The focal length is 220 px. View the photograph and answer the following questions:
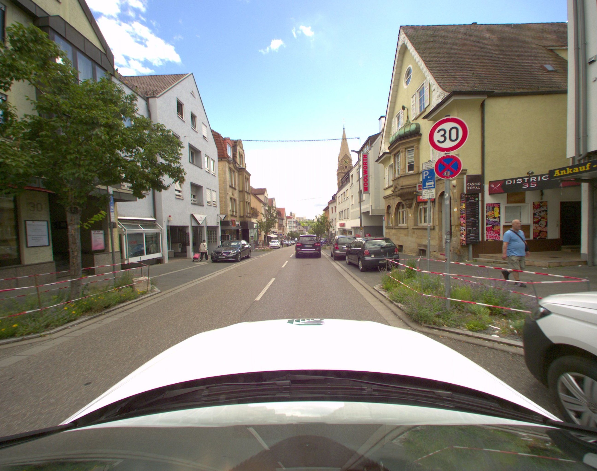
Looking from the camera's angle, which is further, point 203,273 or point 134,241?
point 134,241

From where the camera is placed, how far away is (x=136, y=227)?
13.9 metres

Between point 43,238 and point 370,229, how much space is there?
2498 centimetres

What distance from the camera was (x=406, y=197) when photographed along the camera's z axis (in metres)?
14.3

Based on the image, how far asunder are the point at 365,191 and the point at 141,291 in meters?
20.0

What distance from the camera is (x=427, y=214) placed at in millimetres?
13387

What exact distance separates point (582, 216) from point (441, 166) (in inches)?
340

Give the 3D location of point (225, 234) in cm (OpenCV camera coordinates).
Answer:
(-875, 6, 2545)

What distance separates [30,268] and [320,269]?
1032cm

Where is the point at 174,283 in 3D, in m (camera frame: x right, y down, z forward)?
(-4.67, 1.77, 8.11)

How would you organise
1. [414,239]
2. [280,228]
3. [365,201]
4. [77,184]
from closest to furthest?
[77,184]
[414,239]
[365,201]
[280,228]

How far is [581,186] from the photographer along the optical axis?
794cm

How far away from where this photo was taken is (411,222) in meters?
14.4

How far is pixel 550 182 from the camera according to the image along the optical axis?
8.56 m

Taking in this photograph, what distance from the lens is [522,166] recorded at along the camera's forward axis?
10039mm

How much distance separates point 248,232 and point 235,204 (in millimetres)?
6055

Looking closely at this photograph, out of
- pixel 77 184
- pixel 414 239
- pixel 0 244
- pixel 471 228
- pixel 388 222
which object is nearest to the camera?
pixel 77 184

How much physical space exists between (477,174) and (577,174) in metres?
2.99

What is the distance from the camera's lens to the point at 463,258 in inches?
398

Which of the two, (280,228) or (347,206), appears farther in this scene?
(280,228)

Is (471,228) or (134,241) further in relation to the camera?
(134,241)

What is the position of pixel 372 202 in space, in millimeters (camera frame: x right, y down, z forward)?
(6863, -3073, 22021)

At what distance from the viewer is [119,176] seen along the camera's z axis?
18.2 ft
